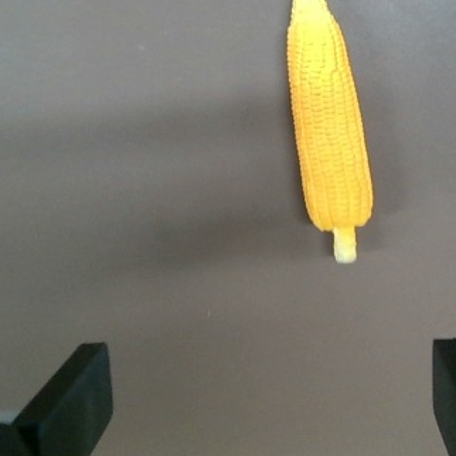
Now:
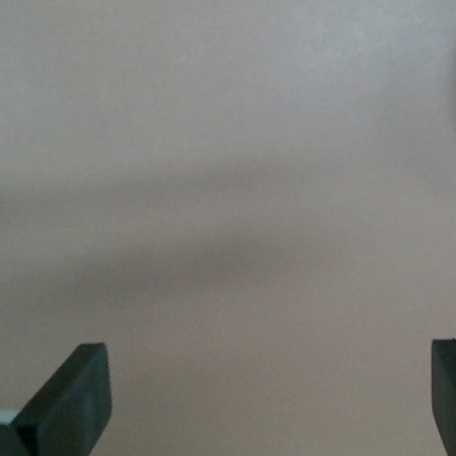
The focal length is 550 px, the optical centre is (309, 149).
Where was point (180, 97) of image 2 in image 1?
[142, 100]
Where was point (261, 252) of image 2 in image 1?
[257, 305]
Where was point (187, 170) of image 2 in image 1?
[156, 199]
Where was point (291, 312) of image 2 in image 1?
[297, 379]
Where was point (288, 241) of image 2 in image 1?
[292, 291]
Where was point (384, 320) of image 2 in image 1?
[420, 391]
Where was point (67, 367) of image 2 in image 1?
on the gripper
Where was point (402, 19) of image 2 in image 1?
out of view
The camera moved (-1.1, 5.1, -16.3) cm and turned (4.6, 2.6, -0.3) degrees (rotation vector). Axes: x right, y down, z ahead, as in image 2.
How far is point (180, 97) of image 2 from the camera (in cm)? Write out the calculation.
In image 1: (142, 100)
Lens distortion: small
Corrected for the turn = (142, 100) rotated by (-4.6, -2.6, 0.3) degrees = (115, 143)
Parallax in x = 115 - 180 = -65 px
Pixels from centre = 115 - 309 = -194 px
Depth = (focal length * move right - pixels from centre * move ahead) / parallax = (550 * (-1.1) - (-194) * (-16.3)) / (-65) = (-605 - 3162.2) / (-65) = -3767.2 / (-65) = 58.0 cm
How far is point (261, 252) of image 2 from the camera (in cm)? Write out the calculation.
In image 1: (257, 305)
Lens distortion: small
Corrected for the turn = (257, 305) rotated by (-4.6, -2.6, 0.3) degrees = (229, 355)
Parallax in y = 355 - 252 = 103 px
Pixels from centre = 355 - 149 = 206 px
Depth = (focal length * move down - pixels from centre * move ahead) / parallax = (550 * 5.1 - 206 * (-16.3)) / 103 = (2805 - (-3357.8)) / 103 = 6162.8 / 103 = 59.8 cm
